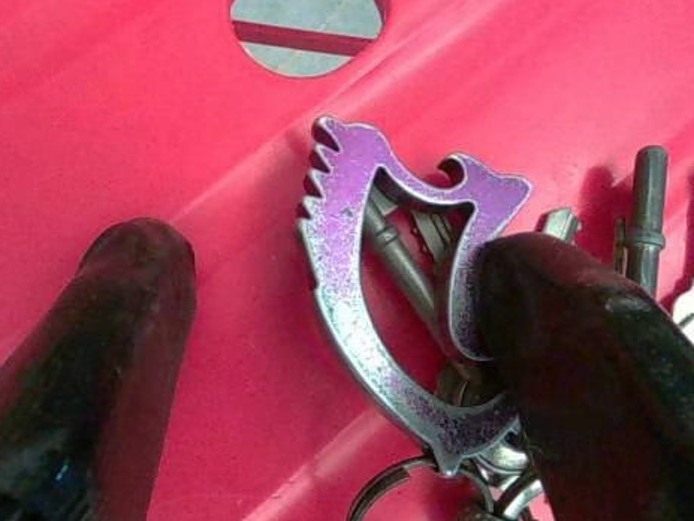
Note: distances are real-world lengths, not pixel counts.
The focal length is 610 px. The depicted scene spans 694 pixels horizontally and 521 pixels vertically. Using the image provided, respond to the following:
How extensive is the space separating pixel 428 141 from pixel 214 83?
43 mm

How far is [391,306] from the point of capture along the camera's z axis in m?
0.10

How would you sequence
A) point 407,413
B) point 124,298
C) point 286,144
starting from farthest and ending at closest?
point 286,144 > point 407,413 > point 124,298

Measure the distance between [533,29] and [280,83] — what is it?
5.3 cm

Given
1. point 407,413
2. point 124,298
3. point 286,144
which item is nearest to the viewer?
point 124,298

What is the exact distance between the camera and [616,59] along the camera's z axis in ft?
0.41

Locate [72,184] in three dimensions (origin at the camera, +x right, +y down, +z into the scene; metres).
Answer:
(-0.049, -0.013, 0.103)

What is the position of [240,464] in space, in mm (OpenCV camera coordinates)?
(-18, 34, 101)

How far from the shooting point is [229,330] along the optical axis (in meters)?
0.10

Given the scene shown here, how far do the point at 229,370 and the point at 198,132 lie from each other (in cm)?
4.4

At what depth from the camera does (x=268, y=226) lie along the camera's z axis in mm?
109

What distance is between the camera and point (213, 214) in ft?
0.35

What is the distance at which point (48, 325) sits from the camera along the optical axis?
2.43 inches

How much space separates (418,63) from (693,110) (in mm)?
58

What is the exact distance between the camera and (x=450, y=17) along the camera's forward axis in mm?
120

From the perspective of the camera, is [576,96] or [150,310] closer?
[150,310]

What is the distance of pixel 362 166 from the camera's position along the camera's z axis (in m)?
0.09

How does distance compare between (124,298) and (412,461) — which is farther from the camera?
(412,461)

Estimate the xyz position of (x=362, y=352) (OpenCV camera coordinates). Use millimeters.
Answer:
(2, 13, 89)

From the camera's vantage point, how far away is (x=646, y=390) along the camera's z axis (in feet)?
0.21

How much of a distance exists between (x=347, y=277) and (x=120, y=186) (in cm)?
4.5

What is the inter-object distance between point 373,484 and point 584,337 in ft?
0.16

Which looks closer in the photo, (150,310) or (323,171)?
(150,310)
